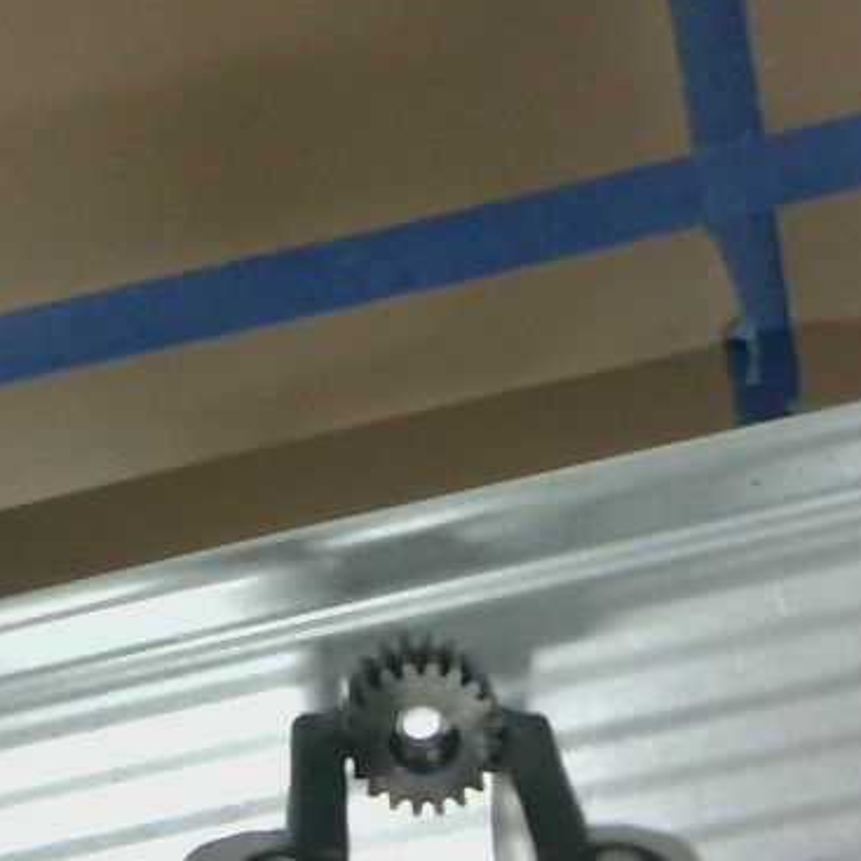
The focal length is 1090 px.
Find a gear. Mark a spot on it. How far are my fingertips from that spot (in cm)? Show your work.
Where the fingertips would meet: pixel (418, 784), depth ≈ 16.0 cm
Gear: pixel (423, 730), depth ≈ 15.2 cm
Forward = object depth − fingertip depth = 15.2 − 16.0 = -0.8 cm
Right of the fingertips ≈ 0.0 cm
Down from the fingertips ≈ -1.0 cm
Straight-line distance = √(forward² + right² + down²) = √((-0.8)² + 0.0² + (-1.0)²) = 1.3 cm
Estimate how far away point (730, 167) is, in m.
0.152
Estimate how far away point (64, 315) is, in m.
0.156
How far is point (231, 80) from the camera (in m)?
0.150
